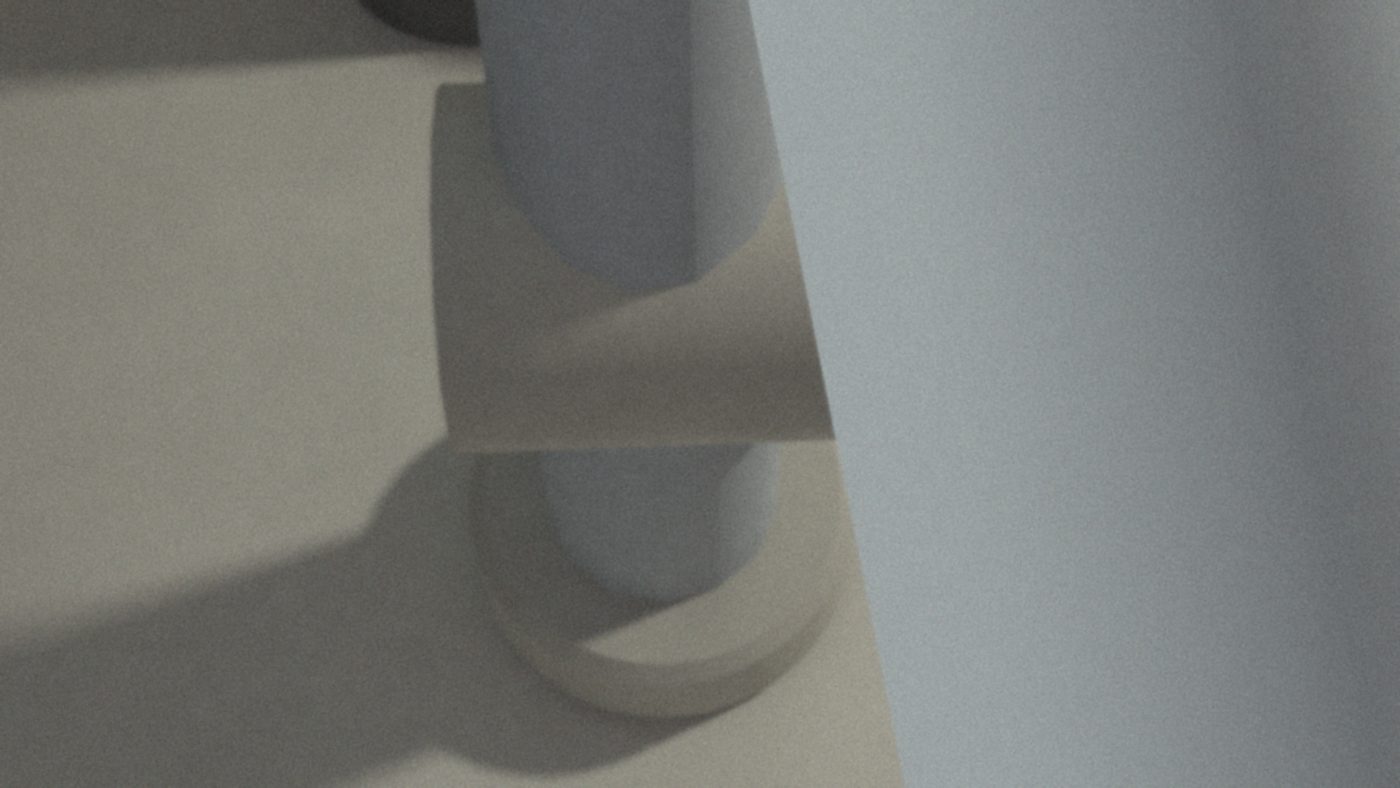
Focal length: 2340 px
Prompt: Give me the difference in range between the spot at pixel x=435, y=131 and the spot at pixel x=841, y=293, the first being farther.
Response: ~10.3 inches

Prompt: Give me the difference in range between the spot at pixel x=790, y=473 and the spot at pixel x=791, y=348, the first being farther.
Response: ~5.7 inches

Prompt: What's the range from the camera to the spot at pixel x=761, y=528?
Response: ~21.8 inches

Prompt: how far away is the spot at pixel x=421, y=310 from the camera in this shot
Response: ~24.8 inches

